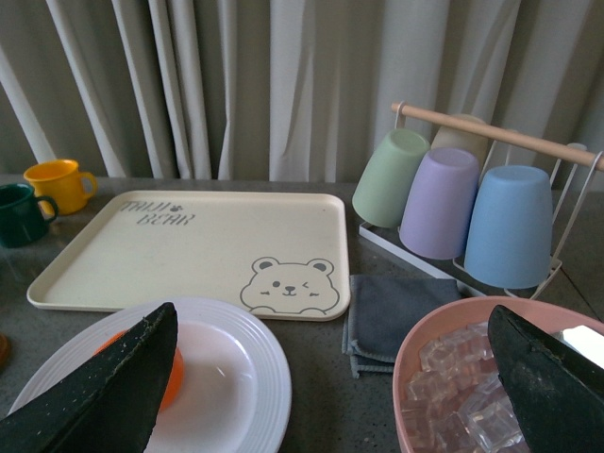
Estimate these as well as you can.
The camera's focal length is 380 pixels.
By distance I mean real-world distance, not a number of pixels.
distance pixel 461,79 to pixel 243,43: 0.34 metres
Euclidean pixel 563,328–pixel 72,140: 0.81 metres
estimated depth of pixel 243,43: 0.58 metres
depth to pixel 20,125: 0.69 metres
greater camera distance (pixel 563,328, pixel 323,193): pixel 323,193
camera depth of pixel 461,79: 0.56 metres
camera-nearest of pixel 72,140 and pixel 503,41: pixel 503,41
